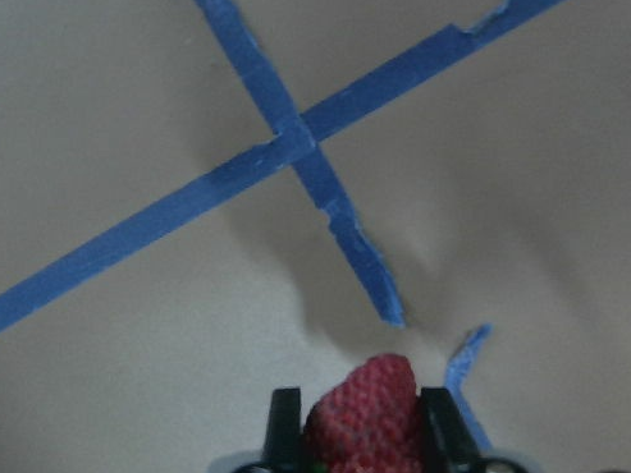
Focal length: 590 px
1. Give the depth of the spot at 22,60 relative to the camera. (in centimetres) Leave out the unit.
17.1
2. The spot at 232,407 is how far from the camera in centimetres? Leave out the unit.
19.0
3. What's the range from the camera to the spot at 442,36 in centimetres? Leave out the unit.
16.2
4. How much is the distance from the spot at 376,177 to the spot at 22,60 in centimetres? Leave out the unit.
10.8
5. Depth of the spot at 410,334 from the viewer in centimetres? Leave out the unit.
18.2
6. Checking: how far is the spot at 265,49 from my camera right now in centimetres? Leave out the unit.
16.6
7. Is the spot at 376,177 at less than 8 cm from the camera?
no
